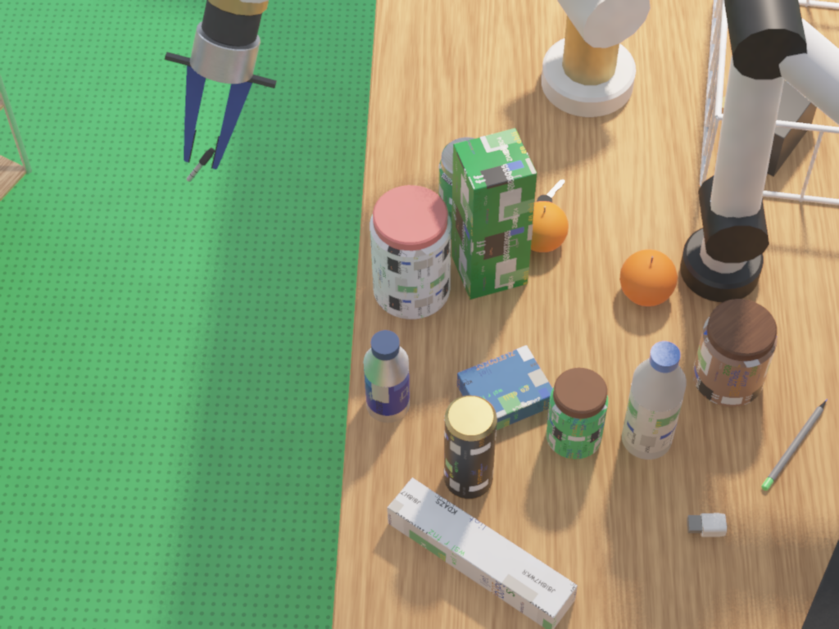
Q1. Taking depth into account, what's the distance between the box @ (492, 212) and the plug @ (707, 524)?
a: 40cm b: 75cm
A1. a

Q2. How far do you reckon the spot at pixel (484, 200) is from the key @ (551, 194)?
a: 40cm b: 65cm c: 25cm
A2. c

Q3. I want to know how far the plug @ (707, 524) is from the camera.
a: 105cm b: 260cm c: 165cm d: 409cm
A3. c

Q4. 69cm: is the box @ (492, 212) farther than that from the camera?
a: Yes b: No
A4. a

